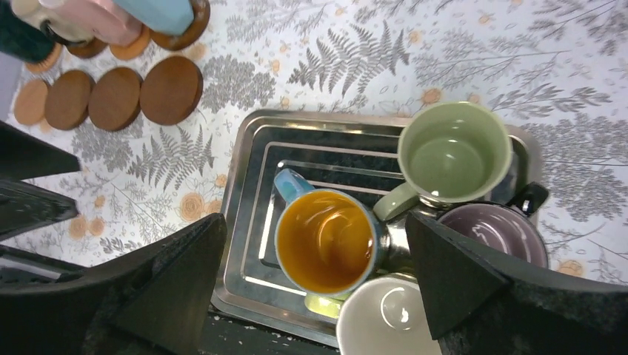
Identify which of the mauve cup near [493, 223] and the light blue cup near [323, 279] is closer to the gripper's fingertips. the light blue cup
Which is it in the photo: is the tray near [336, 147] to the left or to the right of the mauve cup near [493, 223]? left
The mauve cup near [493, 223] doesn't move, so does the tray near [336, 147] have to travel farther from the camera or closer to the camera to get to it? closer
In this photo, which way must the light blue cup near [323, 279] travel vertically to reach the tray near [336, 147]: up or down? up
